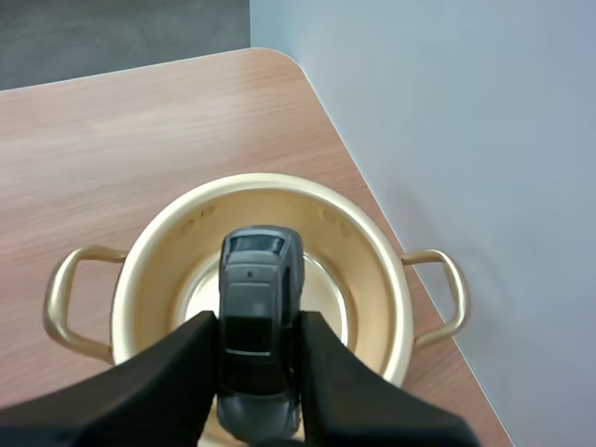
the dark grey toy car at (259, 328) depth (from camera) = 103mm
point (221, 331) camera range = 108mm
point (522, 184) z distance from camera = 174mm
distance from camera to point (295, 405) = 109mm
